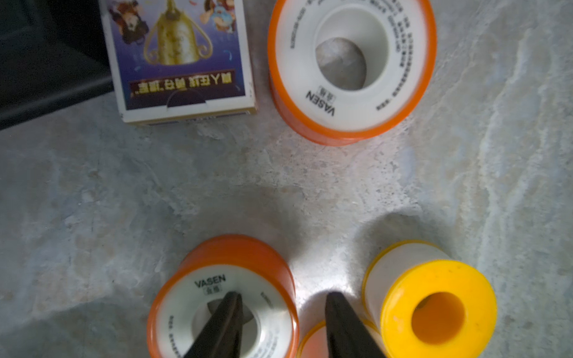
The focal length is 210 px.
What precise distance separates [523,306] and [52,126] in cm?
29.4

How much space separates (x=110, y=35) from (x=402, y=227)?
0.568 ft

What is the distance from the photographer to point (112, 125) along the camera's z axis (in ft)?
0.383

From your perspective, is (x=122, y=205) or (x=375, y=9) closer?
(x=375, y=9)

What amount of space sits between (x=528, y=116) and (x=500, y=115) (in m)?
0.016

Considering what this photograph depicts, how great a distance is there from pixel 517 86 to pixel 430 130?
0.170ft

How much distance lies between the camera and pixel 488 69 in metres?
0.117

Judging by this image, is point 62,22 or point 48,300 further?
point 48,300

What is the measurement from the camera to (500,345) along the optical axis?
13.2 cm

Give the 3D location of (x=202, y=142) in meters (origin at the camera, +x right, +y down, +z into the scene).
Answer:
(-0.048, -0.019, 0.120)

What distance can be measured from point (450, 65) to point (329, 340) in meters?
0.144

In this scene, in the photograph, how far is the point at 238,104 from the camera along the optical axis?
0.100 metres

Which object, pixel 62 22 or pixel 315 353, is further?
pixel 315 353

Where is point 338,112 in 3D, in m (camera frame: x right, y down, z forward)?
(0.023, -0.028, 0.094)

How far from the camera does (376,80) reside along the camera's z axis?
94 mm

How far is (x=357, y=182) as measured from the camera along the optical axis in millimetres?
122

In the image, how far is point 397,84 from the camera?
93 mm

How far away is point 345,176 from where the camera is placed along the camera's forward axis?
12.2cm

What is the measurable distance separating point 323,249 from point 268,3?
0.129 m

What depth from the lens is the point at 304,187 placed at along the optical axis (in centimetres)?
12.3

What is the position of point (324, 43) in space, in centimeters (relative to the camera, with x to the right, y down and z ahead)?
(2.0, -6.8, 11.3)
